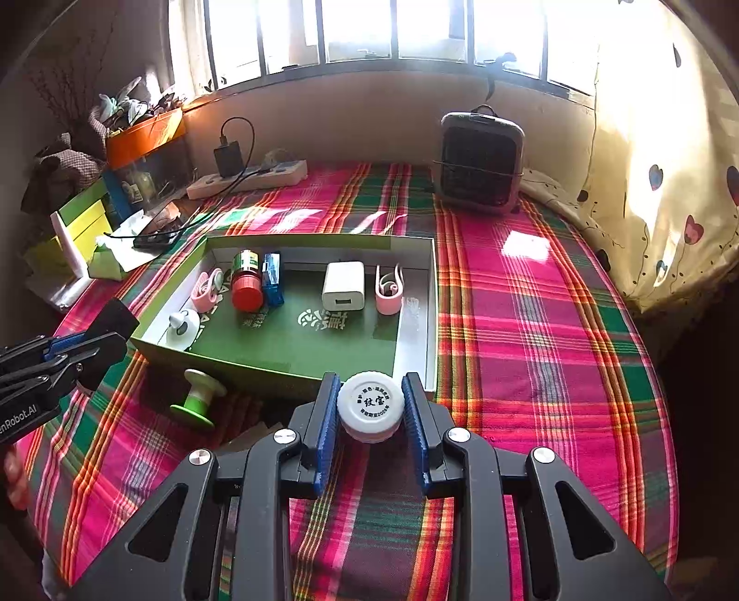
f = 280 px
Operator: If the photo were rotated 90 degrees clockwise, which would be further right: the black adapter or the white charger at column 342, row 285?
A) the white charger
B) the black adapter
Robot: B)
Operator: Does dragging the black adapter leftward take it away from the middle of the image?
A) yes
B) no
Robot: A)
Operator: Rotate the picture 270 degrees clockwise. Does the black adapter end up below or above the white charger?
A) above
B) below
Robot: B)
Operator: Under the rule 'ignore the white charger unless it is the farther of it and the black adapter from the lens', is the white charger ignored?
A) yes
B) no
Robot: A)
Operator: Would the black adapter need a longer hook than the white charger to pull it in to the camera?
A) no
B) yes
Robot: B)
